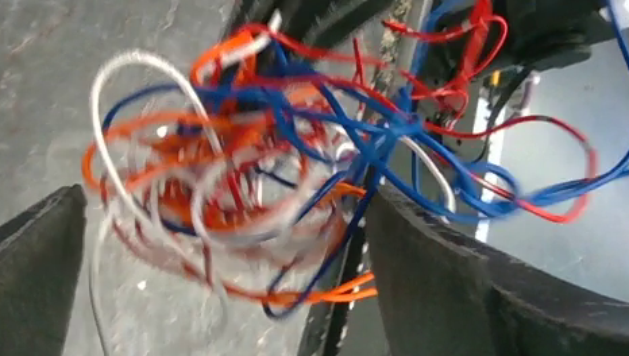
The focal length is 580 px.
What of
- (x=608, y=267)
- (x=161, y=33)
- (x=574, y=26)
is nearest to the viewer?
(x=161, y=33)

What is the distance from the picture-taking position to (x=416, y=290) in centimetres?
11.5

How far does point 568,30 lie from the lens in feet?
1.442

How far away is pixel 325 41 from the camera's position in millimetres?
170

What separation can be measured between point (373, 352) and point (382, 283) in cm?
33.3

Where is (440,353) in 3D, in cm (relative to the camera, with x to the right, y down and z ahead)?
(2.0, 2.9, 10.4)

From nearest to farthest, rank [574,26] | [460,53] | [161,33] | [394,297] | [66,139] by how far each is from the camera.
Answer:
[394,297], [66,139], [161,33], [574,26], [460,53]

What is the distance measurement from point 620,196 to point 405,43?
33.4 cm

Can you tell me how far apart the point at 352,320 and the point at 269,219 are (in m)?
0.329

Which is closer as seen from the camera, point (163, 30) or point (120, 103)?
point (120, 103)

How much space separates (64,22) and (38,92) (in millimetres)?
49

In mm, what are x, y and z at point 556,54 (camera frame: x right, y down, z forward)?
(180, -94, 459)

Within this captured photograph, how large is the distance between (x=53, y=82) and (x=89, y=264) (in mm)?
112

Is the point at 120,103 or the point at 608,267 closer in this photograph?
the point at 120,103

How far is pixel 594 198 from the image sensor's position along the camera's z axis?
2.179ft

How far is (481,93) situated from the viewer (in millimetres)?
571

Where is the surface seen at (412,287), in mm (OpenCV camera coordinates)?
(18, 21, 118)

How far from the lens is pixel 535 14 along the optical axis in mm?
449

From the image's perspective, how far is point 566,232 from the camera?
2.043 ft

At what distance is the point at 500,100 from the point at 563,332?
1.768ft

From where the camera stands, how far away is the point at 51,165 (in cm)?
32.6

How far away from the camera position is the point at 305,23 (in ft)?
0.498

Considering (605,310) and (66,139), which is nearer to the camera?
(605,310)
